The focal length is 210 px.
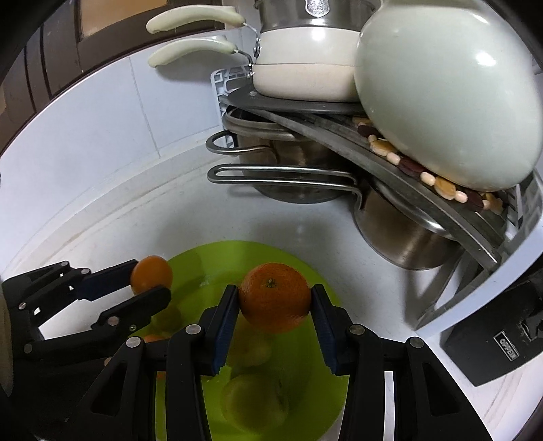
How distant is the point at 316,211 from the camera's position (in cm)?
27.0

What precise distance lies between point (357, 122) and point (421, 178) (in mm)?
81

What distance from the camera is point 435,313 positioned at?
0.393 feet

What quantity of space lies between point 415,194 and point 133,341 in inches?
6.30

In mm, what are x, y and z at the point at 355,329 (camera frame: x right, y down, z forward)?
(33, 39, 74)

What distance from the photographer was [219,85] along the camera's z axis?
255mm

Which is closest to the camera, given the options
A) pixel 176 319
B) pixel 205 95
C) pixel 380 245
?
pixel 176 319

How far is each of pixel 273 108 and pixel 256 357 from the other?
216 mm

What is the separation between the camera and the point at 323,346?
81 millimetres

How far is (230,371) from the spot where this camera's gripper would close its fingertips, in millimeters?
91

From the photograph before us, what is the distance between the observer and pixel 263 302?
0.335 ft

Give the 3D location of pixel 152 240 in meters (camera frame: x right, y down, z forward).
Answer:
(-0.170, 0.009, 0.256)

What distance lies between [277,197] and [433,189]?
0.680ft

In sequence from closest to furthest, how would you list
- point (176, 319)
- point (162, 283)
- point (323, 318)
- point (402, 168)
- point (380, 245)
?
point (323, 318) < point (402, 168) < point (162, 283) < point (176, 319) < point (380, 245)

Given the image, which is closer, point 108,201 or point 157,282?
point 157,282

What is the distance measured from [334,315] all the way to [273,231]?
6.77 inches

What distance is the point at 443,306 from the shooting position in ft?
0.369

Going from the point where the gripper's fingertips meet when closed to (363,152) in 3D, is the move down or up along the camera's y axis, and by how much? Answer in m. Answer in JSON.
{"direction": "up", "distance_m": 0.092}

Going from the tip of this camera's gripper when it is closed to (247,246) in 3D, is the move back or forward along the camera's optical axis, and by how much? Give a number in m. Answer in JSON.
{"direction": "forward", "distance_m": 0.084}

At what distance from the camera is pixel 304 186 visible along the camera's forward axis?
0.205 meters

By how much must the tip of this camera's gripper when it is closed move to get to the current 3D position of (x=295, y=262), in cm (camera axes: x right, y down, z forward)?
(1.9, -0.9, 6.7)

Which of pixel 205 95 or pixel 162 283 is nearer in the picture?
pixel 162 283

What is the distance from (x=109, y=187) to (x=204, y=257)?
252 millimetres

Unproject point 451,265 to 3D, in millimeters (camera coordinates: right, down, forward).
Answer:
(227, 41, 196)

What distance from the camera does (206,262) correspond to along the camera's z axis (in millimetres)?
209

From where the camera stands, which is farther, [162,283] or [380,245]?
[380,245]

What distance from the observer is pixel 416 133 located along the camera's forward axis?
86 millimetres
